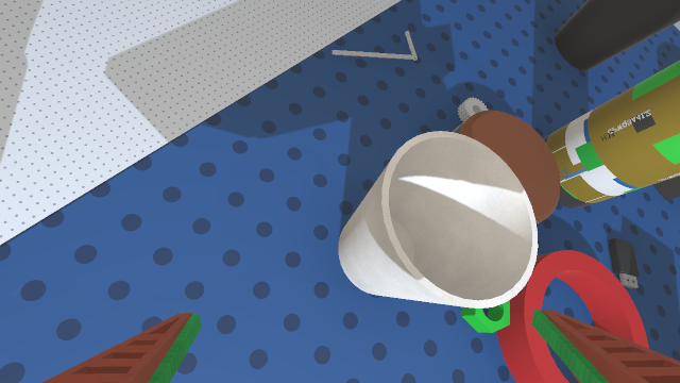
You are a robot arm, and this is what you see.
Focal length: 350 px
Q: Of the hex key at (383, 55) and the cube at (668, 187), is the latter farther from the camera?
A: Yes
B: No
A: A
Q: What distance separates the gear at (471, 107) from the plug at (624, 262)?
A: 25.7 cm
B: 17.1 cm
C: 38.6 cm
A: B
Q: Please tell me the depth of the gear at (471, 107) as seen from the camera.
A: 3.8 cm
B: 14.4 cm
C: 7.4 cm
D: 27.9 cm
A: D
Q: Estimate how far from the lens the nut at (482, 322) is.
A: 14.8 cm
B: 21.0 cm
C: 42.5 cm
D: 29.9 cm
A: B
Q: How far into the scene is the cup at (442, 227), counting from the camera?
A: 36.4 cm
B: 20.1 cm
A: B
